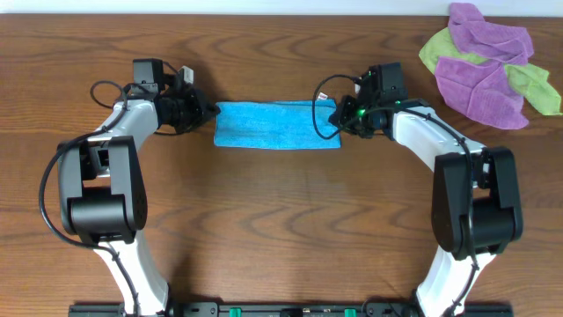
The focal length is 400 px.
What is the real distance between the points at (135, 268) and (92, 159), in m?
0.17
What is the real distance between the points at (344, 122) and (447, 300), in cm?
38.5
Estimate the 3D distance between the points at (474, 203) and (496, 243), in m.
0.06
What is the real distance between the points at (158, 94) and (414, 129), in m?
0.45
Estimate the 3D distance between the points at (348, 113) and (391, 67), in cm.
14.2
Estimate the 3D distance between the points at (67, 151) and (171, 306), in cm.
33.7
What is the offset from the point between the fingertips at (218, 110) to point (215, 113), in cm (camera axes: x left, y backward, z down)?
0.3, 2.0, 0.9
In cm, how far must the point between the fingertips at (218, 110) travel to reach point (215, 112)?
2.3
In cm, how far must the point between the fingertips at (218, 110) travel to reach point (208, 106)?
3.3
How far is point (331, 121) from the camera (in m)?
0.93
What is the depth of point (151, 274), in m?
0.64
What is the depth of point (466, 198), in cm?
49.1
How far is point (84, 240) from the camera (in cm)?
52.6
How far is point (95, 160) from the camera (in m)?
0.54
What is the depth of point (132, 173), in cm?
51.3
